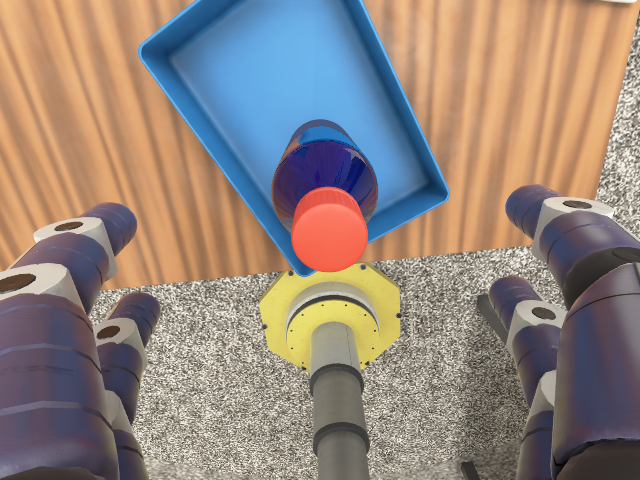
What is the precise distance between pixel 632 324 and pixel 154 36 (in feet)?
1.116

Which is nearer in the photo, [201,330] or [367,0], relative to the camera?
[367,0]

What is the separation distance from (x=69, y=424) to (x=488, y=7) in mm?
418

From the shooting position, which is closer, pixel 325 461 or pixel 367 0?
pixel 367 0

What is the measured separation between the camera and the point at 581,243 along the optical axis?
0.388 ft

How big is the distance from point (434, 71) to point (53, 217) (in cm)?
46.0

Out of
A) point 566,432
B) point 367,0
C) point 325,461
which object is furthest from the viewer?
point 325,461

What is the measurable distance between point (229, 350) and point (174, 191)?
48.83 inches

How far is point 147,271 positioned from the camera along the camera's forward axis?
42.9cm

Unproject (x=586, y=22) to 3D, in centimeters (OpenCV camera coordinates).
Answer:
(26.0, -21.2, 32.6)

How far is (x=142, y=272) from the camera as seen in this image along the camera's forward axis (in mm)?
429

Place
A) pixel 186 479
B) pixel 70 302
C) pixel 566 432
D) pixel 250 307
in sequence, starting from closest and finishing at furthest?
pixel 566 432, pixel 70 302, pixel 250 307, pixel 186 479

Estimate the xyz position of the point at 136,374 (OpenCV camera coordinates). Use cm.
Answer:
(-8.7, 6.4, 15.9)

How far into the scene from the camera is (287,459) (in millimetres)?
1785

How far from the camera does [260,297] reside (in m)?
1.368

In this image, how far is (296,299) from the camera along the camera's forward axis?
1286 mm

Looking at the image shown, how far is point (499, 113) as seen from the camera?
1.177 feet

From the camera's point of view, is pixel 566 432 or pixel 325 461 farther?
pixel 325 461

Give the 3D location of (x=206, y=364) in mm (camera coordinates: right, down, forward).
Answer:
(-512, 561, 1508)

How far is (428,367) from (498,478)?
3.195 feet

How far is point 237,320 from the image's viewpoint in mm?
1413

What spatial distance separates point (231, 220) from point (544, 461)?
35.8 cm

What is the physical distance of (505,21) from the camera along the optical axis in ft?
1.065
